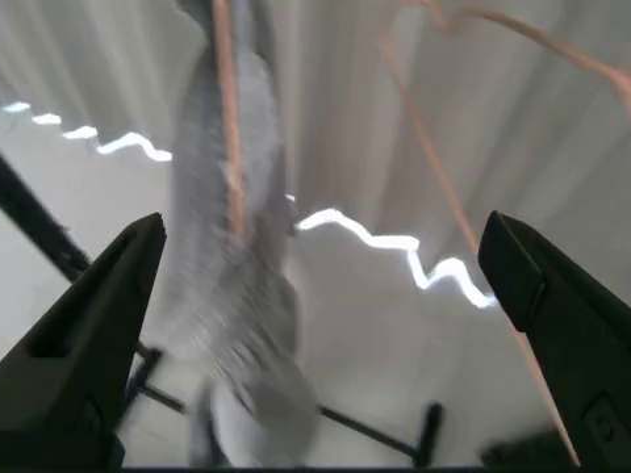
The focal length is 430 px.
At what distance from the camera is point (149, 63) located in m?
1.12

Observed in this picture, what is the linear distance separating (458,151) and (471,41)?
0.831 ft

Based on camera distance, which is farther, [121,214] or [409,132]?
[121,214]

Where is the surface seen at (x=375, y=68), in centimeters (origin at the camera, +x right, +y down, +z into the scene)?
(12.1, -34.4, 87.9)

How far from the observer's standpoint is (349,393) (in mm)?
1087

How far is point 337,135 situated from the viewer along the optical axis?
1.08 meters

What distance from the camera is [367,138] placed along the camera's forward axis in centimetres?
103.9

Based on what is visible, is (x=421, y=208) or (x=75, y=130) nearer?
(x=421, y=208)

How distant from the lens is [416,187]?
1.09m

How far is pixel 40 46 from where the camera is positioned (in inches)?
48.57

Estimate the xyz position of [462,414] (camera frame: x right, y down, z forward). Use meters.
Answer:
(0.363, 0.444, 1.074)

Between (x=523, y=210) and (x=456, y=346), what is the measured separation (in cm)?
40.4

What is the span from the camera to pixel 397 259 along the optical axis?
1293 millimetres

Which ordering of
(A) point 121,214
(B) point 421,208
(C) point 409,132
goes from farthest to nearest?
(A) point 121,214 → (B) point 421,208 → (C) point 409,132

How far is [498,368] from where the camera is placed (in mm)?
1138

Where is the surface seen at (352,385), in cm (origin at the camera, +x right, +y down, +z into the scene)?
(9.4, 38.3, 109.8)

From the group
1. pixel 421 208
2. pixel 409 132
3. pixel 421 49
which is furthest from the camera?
pixel 421 208

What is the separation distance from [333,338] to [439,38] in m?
0.76

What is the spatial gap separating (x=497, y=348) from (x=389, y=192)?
51.1 centimetres

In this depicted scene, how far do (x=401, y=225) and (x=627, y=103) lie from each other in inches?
24.42

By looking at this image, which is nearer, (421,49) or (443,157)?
(421,49)

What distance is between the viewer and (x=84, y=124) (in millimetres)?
1489

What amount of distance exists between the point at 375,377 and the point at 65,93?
1.34 metres
